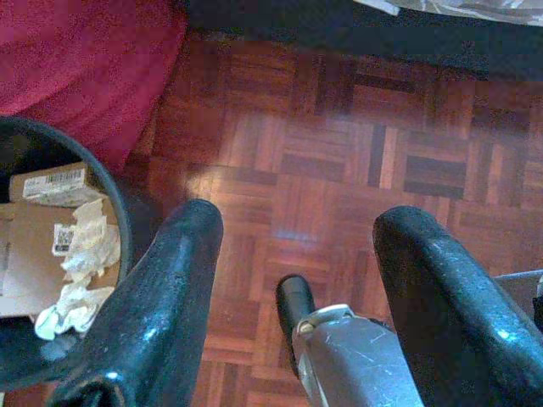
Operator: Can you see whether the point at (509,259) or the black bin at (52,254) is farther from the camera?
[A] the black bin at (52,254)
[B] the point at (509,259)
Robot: [B] the point at (509,259)
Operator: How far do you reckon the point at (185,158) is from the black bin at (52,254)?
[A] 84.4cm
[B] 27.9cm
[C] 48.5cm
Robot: [B] 27.9cm
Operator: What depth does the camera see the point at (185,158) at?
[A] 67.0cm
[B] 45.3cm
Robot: [A] 67.0cm
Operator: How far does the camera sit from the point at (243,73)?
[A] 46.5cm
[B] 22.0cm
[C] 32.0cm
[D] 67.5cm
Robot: [D] 67.5cm
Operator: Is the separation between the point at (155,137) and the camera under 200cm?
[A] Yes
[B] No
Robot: [A] Yes
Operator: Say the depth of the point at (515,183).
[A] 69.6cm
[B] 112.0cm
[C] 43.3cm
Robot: [A] 69.6cm
